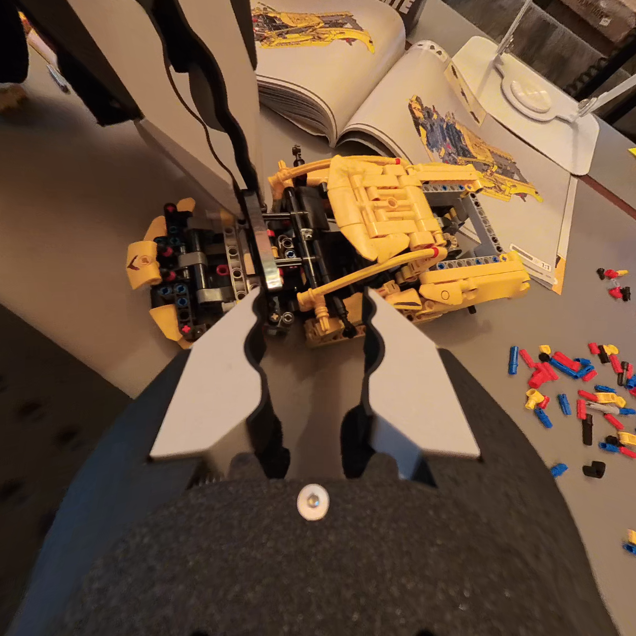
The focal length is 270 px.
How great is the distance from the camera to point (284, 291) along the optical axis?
0.160 m

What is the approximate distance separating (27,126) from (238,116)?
0.170m

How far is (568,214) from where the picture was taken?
0.996ft

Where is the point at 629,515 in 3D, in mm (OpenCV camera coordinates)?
(230, 146, 197)

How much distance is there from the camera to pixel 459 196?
210 mm

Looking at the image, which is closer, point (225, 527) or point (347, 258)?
point (225, 527)

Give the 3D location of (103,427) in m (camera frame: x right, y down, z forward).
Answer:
(-0.102, 0.052, 0.127)

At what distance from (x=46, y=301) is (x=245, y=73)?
0.549ft

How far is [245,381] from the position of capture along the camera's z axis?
7.9cm

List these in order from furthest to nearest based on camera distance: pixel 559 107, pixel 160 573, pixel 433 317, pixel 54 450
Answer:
pixel 559 107
pixel 433 317
pixel 54 450
pixel 160 573

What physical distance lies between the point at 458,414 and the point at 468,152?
32.4 centimetres

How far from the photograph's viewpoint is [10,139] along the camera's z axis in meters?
0.180

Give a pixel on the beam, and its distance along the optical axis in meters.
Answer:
(261,237), 0.153 meters

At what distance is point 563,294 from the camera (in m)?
0.259

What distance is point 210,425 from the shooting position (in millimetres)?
67

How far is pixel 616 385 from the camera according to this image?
0.236 metres

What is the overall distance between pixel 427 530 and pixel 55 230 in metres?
0.240

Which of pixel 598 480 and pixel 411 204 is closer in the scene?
pixel 411 204
